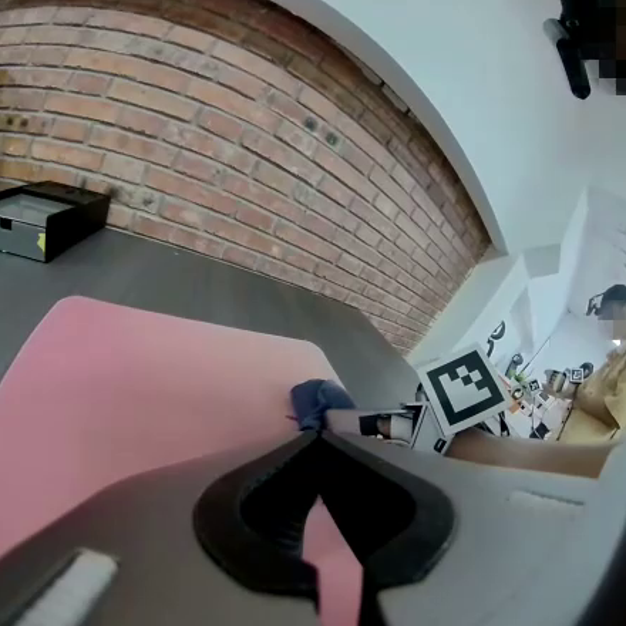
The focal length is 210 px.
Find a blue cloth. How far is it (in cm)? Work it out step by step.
Location: (313, 397)
Endpoints: (295, 412), (345, 392)
Apparent size = sqrt((345 - 295)^2 + (412 - 392)^2) = 54 px
Physical size: about 7.0 cm
Depth = focal length * physical size / apparent size = 210 * 7.0 / 54 = 27.2 cm
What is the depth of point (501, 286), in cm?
95.5
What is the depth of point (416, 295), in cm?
100.6
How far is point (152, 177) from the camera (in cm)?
37.1
